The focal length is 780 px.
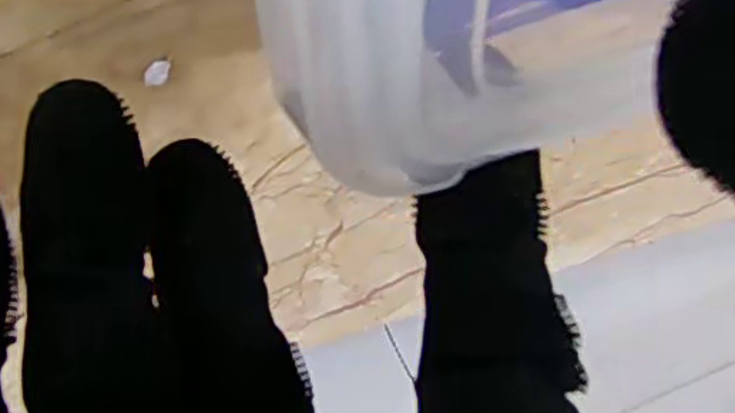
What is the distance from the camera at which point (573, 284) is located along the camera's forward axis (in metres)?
0.40

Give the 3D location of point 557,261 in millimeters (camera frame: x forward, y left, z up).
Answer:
(376, -87, -24)

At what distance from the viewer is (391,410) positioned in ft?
1.11

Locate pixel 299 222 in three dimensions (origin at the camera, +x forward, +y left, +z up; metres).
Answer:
(0.249, 0.022, -0.005)

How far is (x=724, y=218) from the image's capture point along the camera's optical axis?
0.43 metres

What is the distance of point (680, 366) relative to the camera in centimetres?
38.8

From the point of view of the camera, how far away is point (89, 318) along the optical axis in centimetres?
8.5

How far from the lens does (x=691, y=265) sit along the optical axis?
0.43m

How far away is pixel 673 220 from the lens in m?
0.40

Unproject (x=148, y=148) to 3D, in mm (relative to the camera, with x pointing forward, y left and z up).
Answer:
(189, 55, 14)

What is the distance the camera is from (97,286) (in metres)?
0.09

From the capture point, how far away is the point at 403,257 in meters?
0.30
